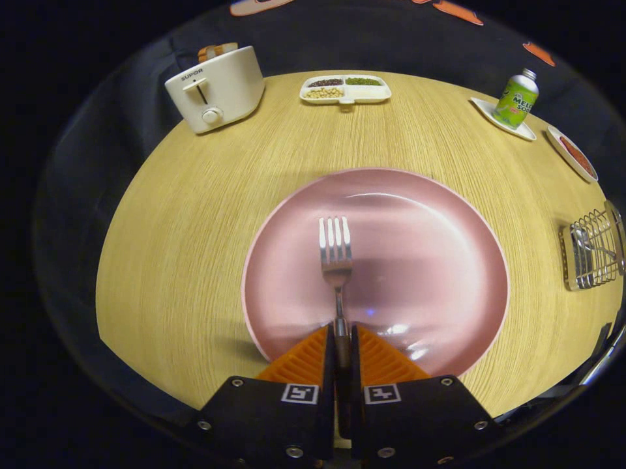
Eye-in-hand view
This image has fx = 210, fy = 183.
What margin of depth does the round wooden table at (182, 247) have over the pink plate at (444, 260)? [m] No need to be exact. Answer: 0.06 m.
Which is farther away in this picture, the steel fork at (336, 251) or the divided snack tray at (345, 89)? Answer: The divided snack tray.
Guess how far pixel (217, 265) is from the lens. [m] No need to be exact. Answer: 0.19 m.
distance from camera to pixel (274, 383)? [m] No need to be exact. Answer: 0.06 m.
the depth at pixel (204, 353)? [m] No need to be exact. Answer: 0.16 m.
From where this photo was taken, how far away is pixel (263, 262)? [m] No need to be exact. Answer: 0.17 m.
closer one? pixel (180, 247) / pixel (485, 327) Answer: Pixel (485, 327).
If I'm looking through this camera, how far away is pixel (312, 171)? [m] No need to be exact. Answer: 0.23 m.
